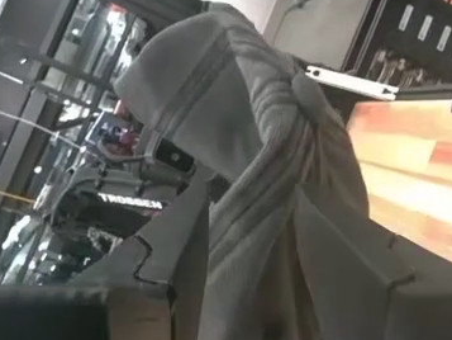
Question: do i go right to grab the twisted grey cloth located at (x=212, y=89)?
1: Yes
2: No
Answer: 2

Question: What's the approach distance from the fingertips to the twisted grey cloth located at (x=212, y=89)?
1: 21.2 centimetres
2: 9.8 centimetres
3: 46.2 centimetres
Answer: 2

